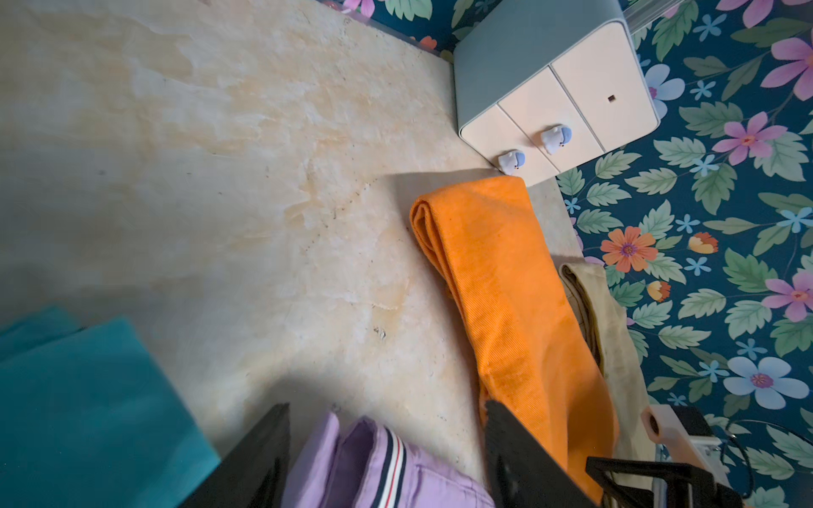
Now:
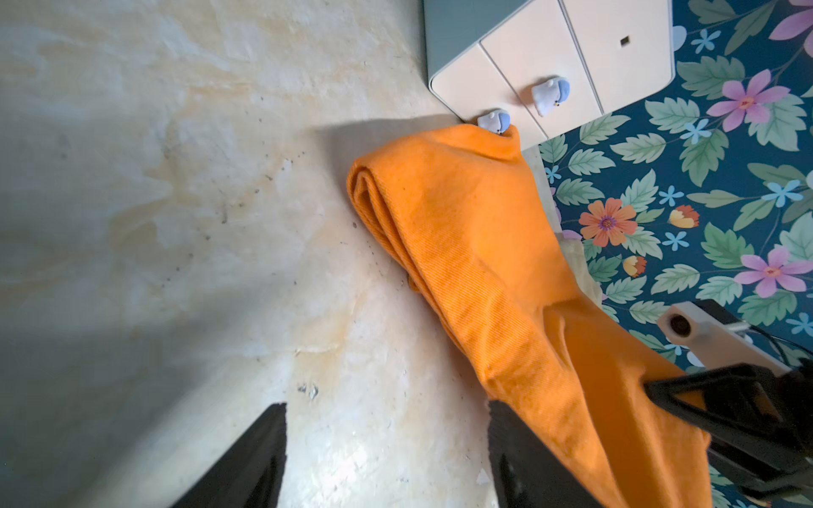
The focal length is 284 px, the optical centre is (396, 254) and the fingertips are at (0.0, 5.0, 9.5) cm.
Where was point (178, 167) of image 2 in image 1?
[313, 184]
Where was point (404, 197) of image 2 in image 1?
[449, 225]
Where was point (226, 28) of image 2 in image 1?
[335, 105]
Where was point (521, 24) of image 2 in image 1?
[528, 90]
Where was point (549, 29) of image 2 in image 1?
[550, 93]
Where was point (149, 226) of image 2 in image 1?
[300, 216]
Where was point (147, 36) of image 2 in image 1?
[300, 113]
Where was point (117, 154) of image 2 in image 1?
[287, 176]
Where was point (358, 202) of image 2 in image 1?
[416, 225]
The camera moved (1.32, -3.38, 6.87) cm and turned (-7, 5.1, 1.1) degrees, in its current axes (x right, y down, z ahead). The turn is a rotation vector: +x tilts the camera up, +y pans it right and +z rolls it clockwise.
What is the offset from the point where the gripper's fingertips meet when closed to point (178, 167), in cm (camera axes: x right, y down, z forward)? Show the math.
Match in image 1: (313, 184)
Lens distortion: small
Corrected for the turn = (313, 184) rotated by (7, -5.1, -1.1) degrees = (279, 145)
Parallax in x = 279 - 178 = 101 px
Pixels from centre = 279 - 396 = -117 px
Depth = (focal length * move right - pixels from centre * move ahead) / parallax = (284 * 1.32 - (-117) * 6.87) / 101 = (374.88 - (-803.79)) / 101 = 1178.67 / 101 = 11.7 cm
Right of the camera ≈ -9.0 cm
Down from the camera ≈ -3.4 cm
Offset = (right, down, depth) - fingertips = (-9.0, -3.4, 11.7) - (0.0, 5.0, 9.5) = (-9.0, -8.4, 2.2) cm
Would the fingertips close on that exact spot? no
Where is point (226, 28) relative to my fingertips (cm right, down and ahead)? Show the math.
Match in image 1: (335, 105)
Lens distortion: small
Corrected for the turn = (335, 105) rotated by (7, -5.1, -1.1) degrees = (298, 54)
Parallax in x = 298 - 226 = 72 px
Pixels from centre = 298 - 396 = -98 px
Depth = (focal length * move right - pixels from centre * move ahead) / parallax = (284 * 1.32 - (-98) * 6.87) / 72 = (374.88 - (-673.26)) / 72 = 1048.14 / 72 = 14.6 cm
Right of the camera ≈ -8.8 cm
Down from the camera ≈ -10.9 cm
Offset = (right, down, depth) - fingertips = (-8.8, -10.9, 14.6) - (0.0, 5.0, 9.5) = (-8.8, -15.9, 5.1) cm
Would the fingertips close on that exact spot? no
